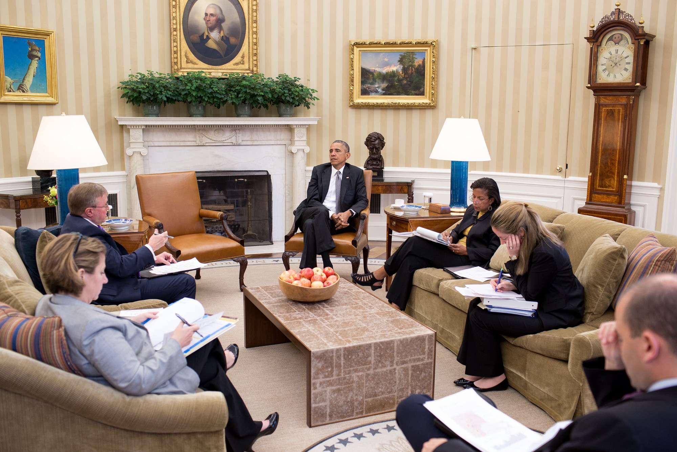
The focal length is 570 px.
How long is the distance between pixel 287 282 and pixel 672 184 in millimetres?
4634

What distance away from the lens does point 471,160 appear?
570 cm

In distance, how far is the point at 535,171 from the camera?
7.12 m

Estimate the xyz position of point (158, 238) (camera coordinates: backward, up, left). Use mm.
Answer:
(-3920, -83, 1227)

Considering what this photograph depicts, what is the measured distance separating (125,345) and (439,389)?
2136mm

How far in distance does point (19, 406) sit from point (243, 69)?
588 centimetres

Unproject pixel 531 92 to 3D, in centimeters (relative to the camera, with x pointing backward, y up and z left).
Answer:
(-702, 163, -236)

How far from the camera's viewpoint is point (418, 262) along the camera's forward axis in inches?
184

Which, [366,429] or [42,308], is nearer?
[42,308]

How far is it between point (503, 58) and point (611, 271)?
4.61m

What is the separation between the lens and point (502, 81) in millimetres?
7176

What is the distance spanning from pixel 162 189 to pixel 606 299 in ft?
13.4

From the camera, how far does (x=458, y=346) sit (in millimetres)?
3984

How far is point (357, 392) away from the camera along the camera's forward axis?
3.12 meters

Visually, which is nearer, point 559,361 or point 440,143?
point 559,361

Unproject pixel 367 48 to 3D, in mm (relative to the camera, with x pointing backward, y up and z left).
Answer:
(-7359, 2271, -376)

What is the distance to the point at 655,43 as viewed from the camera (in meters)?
6.09

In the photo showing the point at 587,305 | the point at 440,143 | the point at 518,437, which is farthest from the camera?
the point at 440,143

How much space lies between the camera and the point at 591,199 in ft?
20.9

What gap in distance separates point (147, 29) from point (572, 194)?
5.45 meters

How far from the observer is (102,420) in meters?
1.95

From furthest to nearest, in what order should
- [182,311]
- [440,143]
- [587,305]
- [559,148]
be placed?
[559,148], [440,143], [587,305], [182,311]

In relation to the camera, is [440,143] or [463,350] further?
[440,143]
